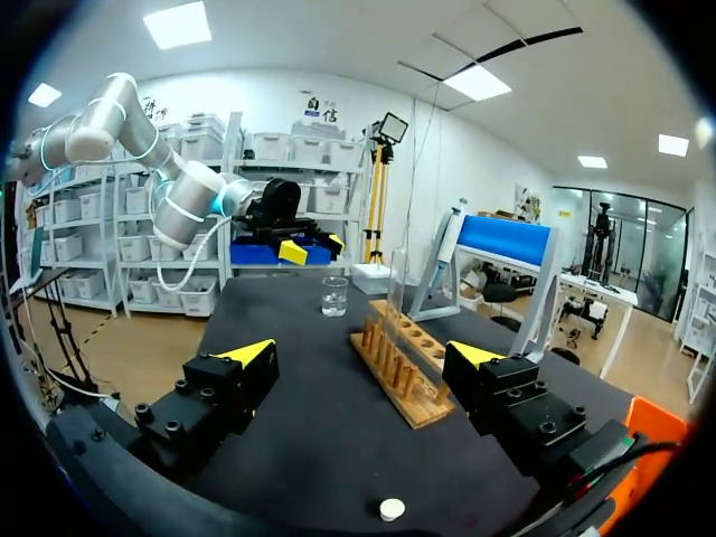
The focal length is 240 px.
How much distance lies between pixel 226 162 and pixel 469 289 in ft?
8.478

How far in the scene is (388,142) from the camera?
187.9 centimetres

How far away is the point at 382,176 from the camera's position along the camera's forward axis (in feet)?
7.258

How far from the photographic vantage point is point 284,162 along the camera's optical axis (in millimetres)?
1699

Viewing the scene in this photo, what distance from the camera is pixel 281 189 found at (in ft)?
1.208

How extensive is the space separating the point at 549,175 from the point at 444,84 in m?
4.140

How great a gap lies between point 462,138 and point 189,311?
3957 millimetres

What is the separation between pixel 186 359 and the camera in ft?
3.882

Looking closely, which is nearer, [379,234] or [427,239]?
[379,234]

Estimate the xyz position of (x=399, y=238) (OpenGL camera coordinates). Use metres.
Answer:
(0.453, 0.276, -2.857)

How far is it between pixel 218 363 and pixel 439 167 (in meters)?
3.292

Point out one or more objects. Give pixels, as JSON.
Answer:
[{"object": "rack", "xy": [405, 375]}, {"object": "beaker", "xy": [333, 297]}]

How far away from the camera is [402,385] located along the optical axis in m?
0.308

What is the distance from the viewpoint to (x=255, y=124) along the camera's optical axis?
1.963 m

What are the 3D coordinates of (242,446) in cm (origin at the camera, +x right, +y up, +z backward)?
(-13.8, -21.2, -18.0)

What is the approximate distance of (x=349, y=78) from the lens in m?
2.178

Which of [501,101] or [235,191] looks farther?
[501,101]

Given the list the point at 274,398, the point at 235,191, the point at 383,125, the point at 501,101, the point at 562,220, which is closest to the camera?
the point at 274,398
